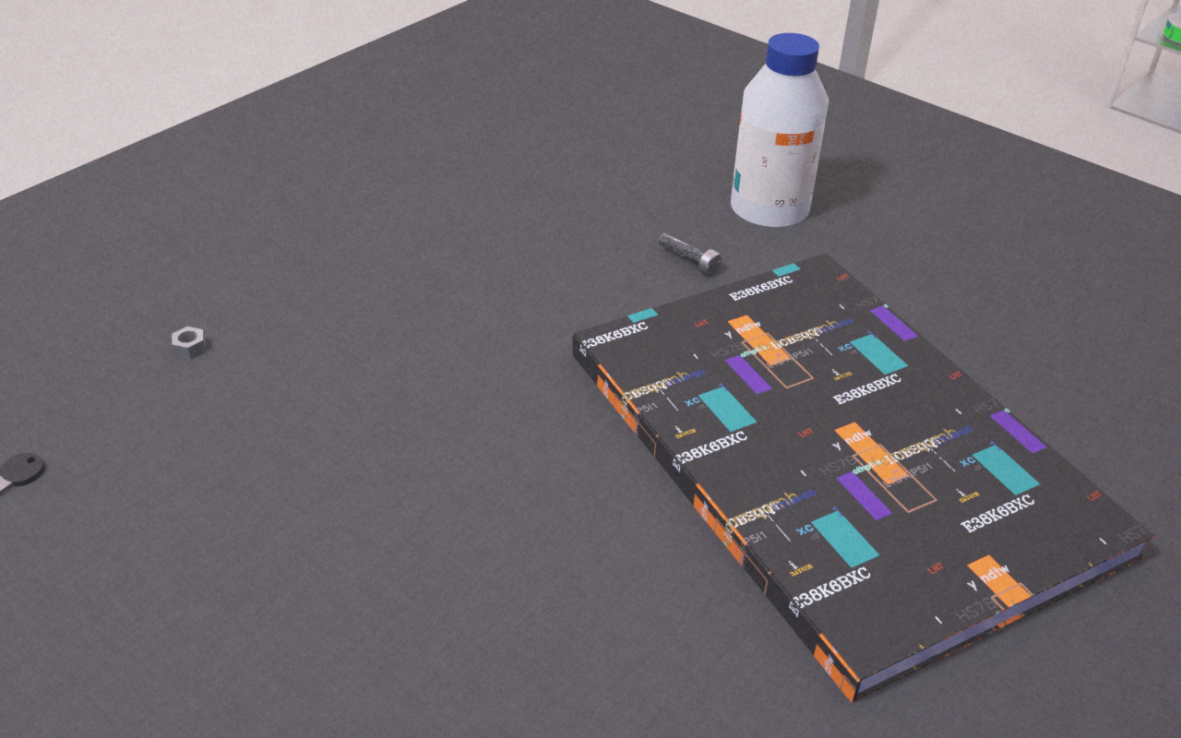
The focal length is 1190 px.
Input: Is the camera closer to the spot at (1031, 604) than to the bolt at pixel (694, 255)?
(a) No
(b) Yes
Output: (b) Yes
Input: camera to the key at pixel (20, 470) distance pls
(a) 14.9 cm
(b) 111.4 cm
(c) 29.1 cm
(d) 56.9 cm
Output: (d) 56.9 cm
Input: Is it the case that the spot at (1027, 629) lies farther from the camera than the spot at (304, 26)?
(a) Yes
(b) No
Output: (b) No
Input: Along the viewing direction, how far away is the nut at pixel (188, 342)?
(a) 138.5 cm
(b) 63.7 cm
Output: (b) 63.7 cm
